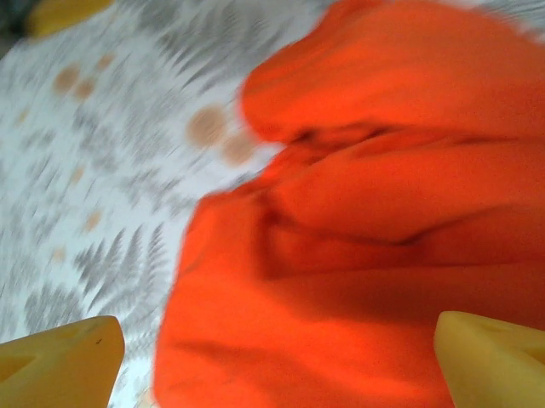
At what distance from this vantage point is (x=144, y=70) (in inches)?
13.19

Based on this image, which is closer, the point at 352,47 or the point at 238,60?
the point at 352,47

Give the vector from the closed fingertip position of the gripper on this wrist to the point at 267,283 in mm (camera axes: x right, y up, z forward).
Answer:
(-5, -4, 73)

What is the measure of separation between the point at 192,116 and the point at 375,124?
0.174m

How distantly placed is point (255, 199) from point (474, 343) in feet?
0.434

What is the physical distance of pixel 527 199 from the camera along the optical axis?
0.463ft

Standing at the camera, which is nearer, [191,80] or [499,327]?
[499,327]

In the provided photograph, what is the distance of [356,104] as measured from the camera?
180mm

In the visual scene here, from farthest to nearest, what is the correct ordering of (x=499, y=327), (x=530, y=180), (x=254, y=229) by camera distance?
(x=254, y=229), (x=530, y=180), (x=499, y=327)

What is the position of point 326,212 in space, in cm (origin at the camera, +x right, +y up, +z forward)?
(2.7, -0.5, 17.6)

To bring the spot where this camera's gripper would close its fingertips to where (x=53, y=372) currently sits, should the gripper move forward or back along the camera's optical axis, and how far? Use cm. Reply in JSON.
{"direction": "back", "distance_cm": 2.7}

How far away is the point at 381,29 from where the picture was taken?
0.191m

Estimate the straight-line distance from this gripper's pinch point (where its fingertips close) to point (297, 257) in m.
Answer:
0.082

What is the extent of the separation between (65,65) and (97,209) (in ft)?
0.688

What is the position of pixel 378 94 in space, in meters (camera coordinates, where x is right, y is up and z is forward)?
(0.054, 0.057, 0.174)

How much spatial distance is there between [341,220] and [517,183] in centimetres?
7.9

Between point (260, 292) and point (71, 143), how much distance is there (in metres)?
0.283

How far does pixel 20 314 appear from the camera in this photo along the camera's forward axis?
0.928 feet

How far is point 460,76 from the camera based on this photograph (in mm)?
157

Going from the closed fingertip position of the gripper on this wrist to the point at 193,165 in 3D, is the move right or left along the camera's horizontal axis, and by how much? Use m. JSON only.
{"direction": "left", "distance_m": 0.068}

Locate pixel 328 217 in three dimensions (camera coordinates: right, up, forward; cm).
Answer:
(2.8, -0.7, 17.6)

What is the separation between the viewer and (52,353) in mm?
69

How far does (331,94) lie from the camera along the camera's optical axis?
0.618 ft

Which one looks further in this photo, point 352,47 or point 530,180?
point 352,47

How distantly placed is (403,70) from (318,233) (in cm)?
9.6

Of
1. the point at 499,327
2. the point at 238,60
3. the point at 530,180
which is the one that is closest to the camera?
the point at 499,327

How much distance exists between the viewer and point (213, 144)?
0.904 ft
